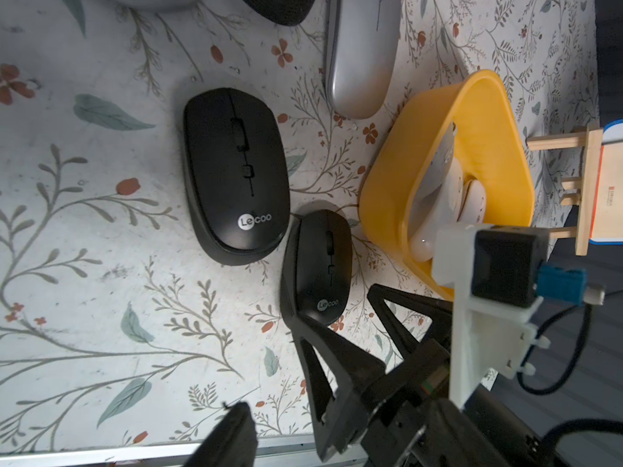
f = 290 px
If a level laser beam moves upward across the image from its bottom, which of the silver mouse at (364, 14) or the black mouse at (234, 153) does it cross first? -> The black mouse
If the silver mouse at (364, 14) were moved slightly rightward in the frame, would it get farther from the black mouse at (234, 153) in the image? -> Yes
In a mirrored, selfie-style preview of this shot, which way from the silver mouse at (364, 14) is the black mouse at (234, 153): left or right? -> Right
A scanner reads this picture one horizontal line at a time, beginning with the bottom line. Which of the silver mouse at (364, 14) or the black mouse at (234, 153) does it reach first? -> The black mouse
